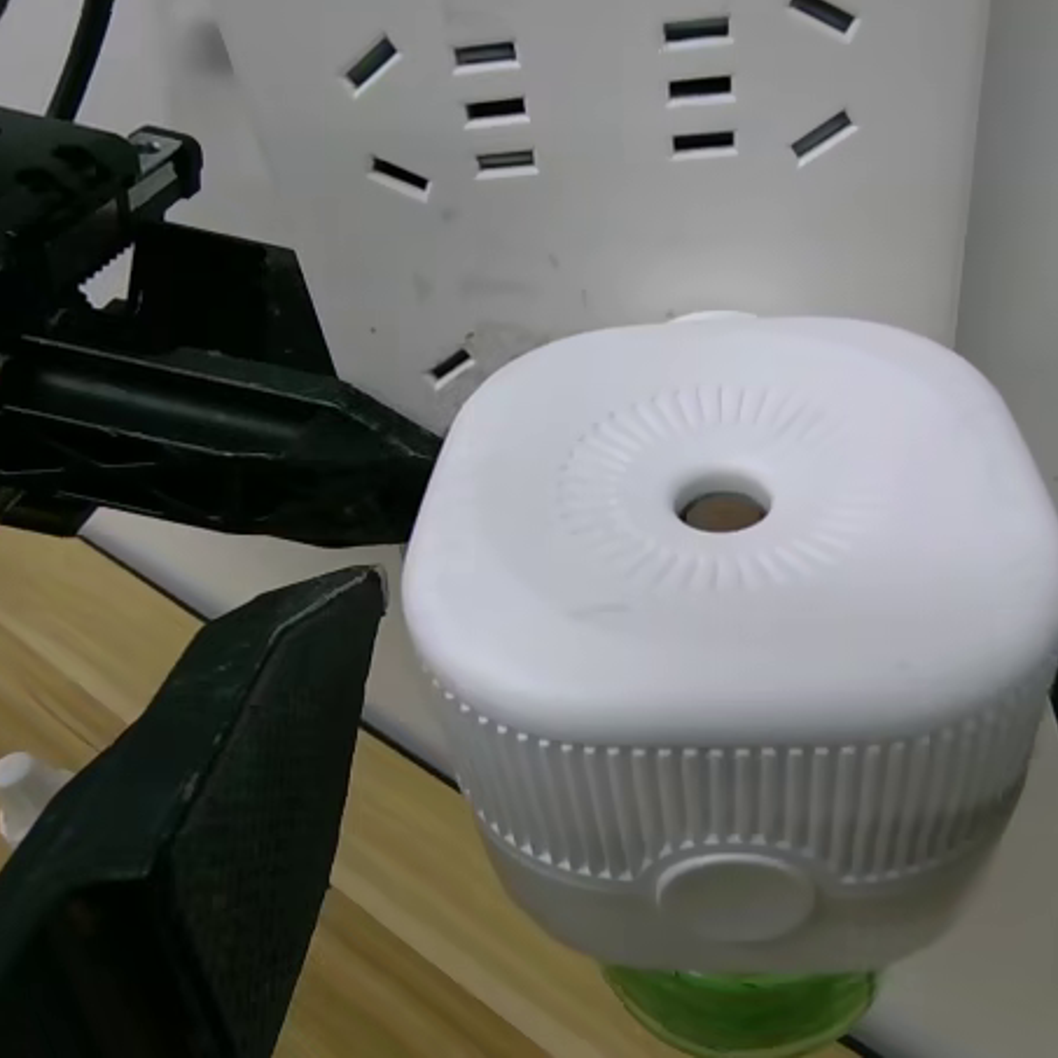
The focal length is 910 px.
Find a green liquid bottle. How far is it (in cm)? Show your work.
Pixel: (727, 1017)
Opposite edges: (630, 1011), (859, 1016)
Apparent size = √((859 − 630)² + (1016 − 1011)²) = 229 px
Actual size ≈ 2.7 cm
Distance from the camera = focal length × actual size / apparent size = 910 × 2.7 / 229 = 10.7 cm
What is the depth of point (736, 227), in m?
0.11
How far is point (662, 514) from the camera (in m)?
0.08
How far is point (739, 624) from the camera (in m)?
0.07
